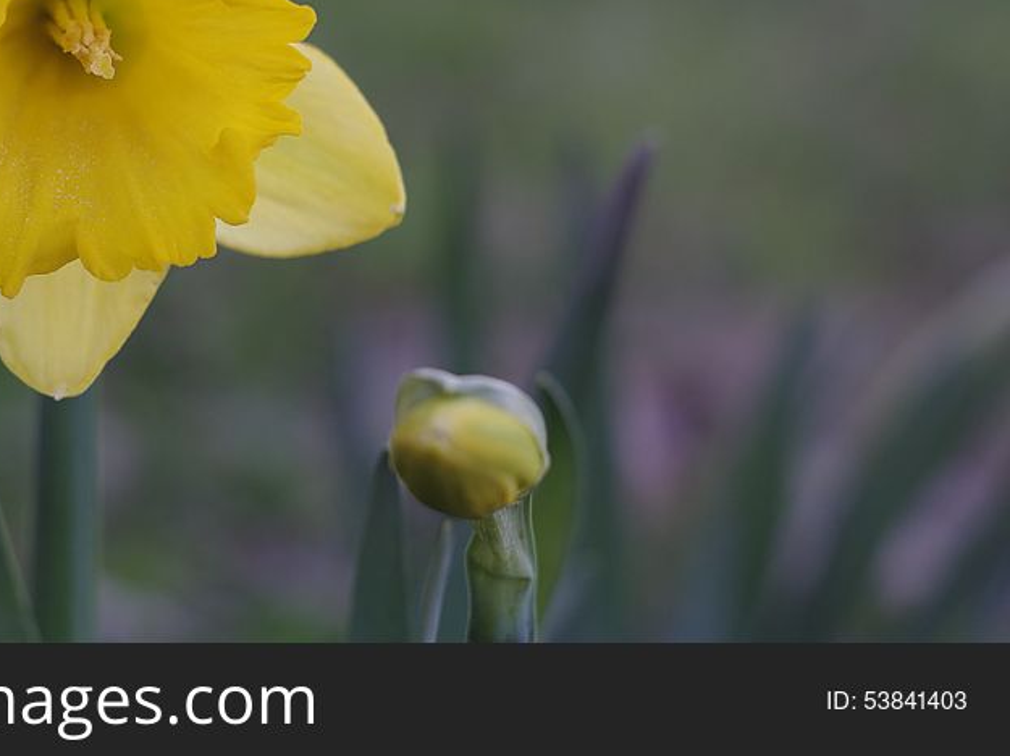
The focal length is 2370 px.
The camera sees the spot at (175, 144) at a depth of 11.6in.
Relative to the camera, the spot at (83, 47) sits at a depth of 12.0in.
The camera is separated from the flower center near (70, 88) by 12.0in.
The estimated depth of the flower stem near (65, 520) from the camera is 12.1in.
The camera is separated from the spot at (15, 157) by 11.4in.
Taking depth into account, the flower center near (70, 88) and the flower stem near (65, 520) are 2.2in apart.
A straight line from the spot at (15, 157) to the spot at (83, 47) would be 0.9in long.
